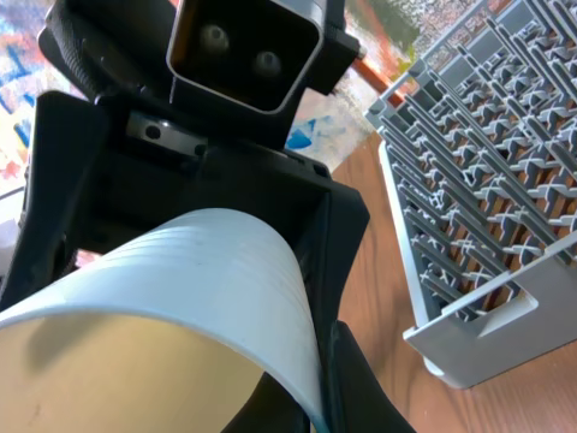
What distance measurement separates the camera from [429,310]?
0.44 meters

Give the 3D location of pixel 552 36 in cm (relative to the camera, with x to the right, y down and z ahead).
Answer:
(36.4, -24.8, 51.2)

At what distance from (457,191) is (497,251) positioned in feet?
0.33

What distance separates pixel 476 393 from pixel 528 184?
0.23 m

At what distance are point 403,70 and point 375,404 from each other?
0.85 metres

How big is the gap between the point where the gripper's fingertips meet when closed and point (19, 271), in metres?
0.08

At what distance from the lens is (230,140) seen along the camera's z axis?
0.15 metres

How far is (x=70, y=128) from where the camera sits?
0.12 m

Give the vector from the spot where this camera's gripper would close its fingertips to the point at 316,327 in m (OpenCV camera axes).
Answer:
(0.004, 0.001, 0.030)

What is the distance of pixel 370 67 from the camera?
0.82m

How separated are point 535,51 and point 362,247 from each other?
0.38m

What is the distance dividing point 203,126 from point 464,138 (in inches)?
20.12

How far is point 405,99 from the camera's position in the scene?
650 millimetres

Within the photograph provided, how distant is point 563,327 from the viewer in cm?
30.8

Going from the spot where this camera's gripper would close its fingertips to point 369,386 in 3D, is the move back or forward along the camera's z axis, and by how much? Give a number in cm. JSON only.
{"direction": "back", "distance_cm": 2.8}

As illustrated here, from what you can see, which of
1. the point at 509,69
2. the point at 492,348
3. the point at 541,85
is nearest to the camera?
the point at 492,348

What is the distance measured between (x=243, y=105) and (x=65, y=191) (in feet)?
0.21

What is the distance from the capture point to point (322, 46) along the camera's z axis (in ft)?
0.43

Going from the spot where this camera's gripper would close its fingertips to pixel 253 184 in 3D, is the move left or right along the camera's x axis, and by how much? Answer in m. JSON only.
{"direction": "left", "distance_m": 0.019}

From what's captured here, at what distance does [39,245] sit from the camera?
4.51 inches

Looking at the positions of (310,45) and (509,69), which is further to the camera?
(509,69)

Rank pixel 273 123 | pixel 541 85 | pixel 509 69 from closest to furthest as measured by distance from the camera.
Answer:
pixel 273 123 < pixel 541 85 < pixel 509 69

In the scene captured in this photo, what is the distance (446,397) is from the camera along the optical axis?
389mm

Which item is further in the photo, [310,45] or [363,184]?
[363,184]

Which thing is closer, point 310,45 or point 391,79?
point 310,45

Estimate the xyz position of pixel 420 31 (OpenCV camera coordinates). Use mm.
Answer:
(267, -373, 770)

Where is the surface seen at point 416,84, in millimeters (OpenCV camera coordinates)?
(221, -226, 657)
